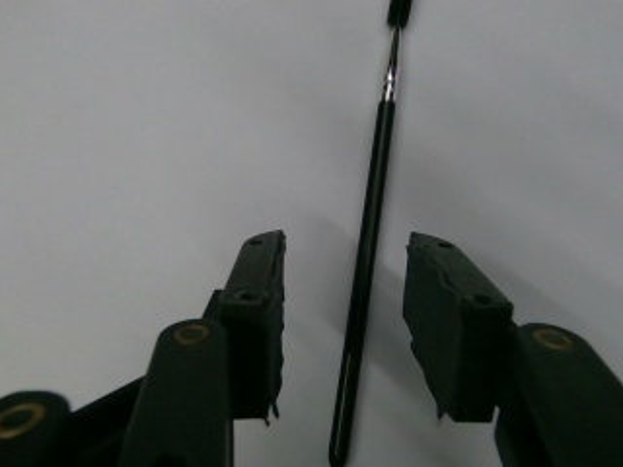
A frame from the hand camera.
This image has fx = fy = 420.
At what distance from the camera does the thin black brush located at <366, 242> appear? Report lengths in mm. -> 131mm.
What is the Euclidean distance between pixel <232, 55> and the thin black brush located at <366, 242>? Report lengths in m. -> 0.084m.
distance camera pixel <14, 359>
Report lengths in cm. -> 13.7cm.
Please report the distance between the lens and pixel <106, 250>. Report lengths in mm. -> 142mm.
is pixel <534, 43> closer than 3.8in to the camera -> No.
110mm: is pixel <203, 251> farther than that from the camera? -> Yes.
